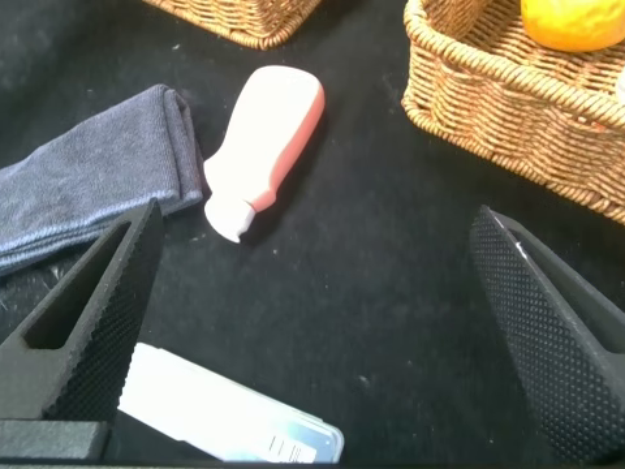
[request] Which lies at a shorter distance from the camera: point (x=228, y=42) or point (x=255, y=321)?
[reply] Point (x=255, y=321).
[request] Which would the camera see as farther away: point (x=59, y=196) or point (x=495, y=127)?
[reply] Point (x=59, y=196).
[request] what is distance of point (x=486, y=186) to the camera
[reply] Estimated at 24.5 centimeters.
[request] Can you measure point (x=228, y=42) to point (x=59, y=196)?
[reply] It's about 17.4 centimeters.
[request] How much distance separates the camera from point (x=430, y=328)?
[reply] Approximately 21.9 centimeters.
